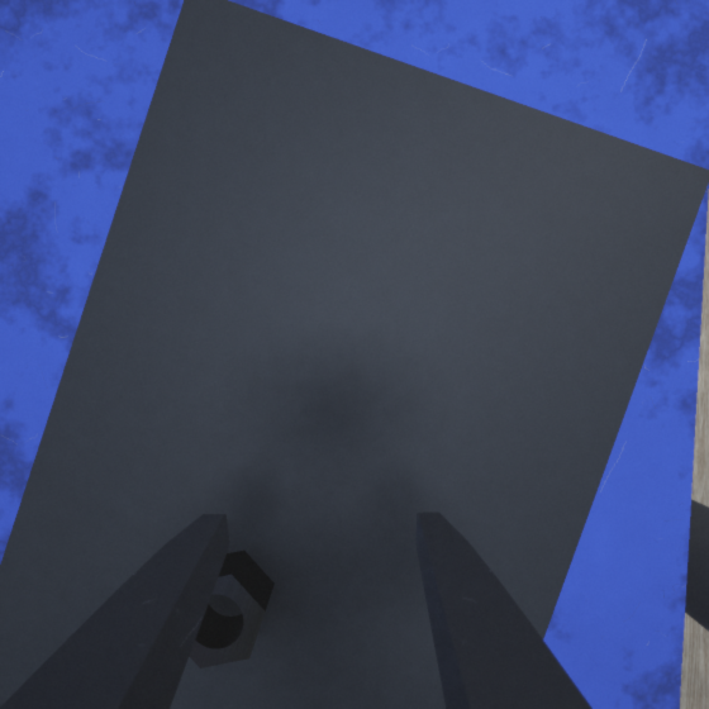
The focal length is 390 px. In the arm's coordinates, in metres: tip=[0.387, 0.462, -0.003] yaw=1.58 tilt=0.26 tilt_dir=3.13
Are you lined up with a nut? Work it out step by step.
Nut: at (225, 629)
Where the gripper would land: (334, 452)
Gap right in the image: about -0.052 m
Gap up in the image: about -0.081 m
Image right, in the arm's axes = (cos(yaw), sin(yaw)) = (cos(1.58), sin(1.58)) = (-0.009, 1.000)
Image up, in the arm's axes = (-sin(yaw), cos(yaw)) = (-1.000, -0.009)
Move = gap right * image right + gap up * image up = -0.052 * (-0.009, 1.000) + (-0.081) * (-1.000, -0.009) = (0.081, -0.051) m
Goal = tip + move = (0.387, 0.462) + (0.081, -0.051) = (0.468, 0.411) m
Length of the move = sqrt(0.081^2 + (-0.051)^2) = 0.096 m
Lined up (within 0.02 m)? 0.096 >= 0.02, so no
